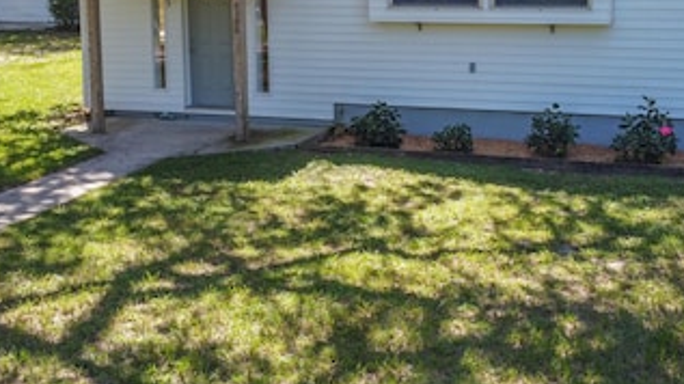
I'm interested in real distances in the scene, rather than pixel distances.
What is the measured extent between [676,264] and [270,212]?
3005 millimetres

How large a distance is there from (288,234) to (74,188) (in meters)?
2.52

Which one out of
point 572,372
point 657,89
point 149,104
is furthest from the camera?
point 149,104

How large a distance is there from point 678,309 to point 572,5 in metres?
5.25

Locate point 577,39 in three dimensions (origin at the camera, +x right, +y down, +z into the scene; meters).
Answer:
(2.48, -1.60, 9.97)

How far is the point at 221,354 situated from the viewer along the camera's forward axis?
15.9ft

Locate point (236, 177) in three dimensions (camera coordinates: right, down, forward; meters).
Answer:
(-0.95, -0.13, 8.58)

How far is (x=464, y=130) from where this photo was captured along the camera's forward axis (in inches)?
391

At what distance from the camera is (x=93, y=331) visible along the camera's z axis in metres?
5.16

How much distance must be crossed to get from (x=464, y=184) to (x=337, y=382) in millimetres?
4090

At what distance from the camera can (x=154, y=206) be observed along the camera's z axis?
25.3 feet

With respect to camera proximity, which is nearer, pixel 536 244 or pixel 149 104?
pixel 536 244

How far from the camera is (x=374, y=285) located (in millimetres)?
5785

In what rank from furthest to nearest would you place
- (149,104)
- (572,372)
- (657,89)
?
(149,104), (657,89), (572,372)

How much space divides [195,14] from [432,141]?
3.50 m

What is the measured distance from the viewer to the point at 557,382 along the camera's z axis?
15.0 feet

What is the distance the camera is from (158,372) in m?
4.68

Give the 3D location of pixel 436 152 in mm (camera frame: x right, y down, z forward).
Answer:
(976, -414, 9795)

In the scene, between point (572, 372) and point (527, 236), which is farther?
point (527, 236)

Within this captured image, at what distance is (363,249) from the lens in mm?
6512

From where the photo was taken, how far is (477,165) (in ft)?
30.9

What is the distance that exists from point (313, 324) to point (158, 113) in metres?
7.19

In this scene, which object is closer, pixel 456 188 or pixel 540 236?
pixel 540 236
